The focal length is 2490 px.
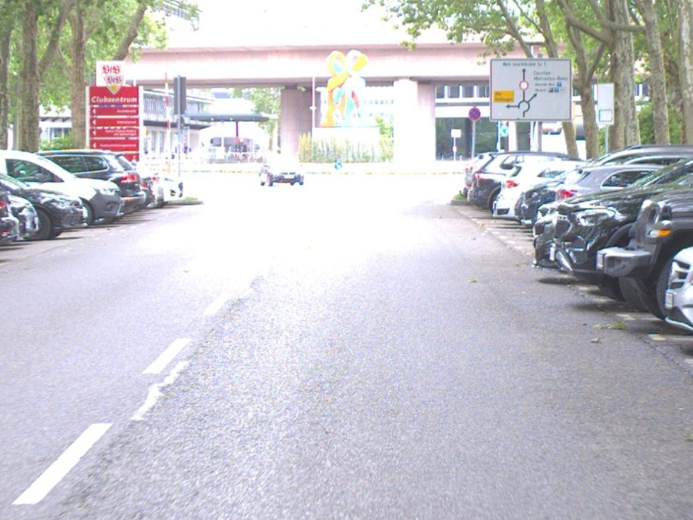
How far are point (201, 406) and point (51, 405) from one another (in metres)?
0.99

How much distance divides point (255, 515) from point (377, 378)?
6.48 metres

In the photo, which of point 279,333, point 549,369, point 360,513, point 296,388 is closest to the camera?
point 360,513

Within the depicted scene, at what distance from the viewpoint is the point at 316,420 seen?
576 inches

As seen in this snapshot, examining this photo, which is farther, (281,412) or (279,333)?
(279,333)

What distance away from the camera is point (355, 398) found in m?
16.0

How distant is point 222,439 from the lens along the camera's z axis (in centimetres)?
1361

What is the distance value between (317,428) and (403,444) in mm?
851

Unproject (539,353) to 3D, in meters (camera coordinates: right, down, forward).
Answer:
(1.52, 0.73, 19.56)

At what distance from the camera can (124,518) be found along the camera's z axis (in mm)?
10801

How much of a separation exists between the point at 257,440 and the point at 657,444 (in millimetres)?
2191

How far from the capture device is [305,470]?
485 inches

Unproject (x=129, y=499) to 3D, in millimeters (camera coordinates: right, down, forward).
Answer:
(-979, 1073, 11310)

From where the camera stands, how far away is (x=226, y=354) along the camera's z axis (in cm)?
1915

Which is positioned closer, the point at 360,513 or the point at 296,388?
the point at 360,513

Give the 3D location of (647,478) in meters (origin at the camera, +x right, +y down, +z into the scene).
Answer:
(1.47, 1.07, 12.19)

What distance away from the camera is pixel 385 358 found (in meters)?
19.1

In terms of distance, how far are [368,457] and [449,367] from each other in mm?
5583

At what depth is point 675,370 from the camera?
1817 centimetres

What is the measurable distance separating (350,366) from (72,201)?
29.1 m

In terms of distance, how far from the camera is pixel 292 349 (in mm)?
19776

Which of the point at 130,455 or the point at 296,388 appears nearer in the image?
the point at 130,455

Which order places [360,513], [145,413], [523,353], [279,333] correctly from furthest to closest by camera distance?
[279,333], [523,353], [145,413], [360,513]
